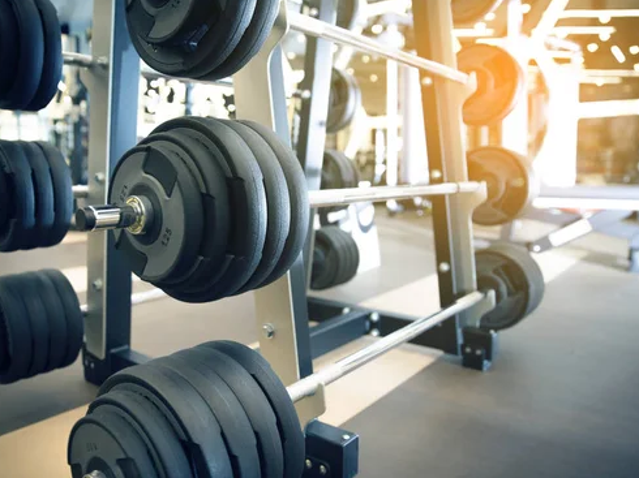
Input: width check, the large weight plate at (x=509, y=284) vs 0.45 m: is it wider
A) No
B) Yes
Output: A
Input: Please report the distance between the lens and the black weight plate at (x=239, y=197).
A) 0.54 m
B) 1.07 m
Output: B
Input: checking depth order, the small weight plate at (x=273, y=203) or the large weight plate at (x=509, y=284) nearer the camera?
A) the small weight plate
B) the large weight plate
Output: A
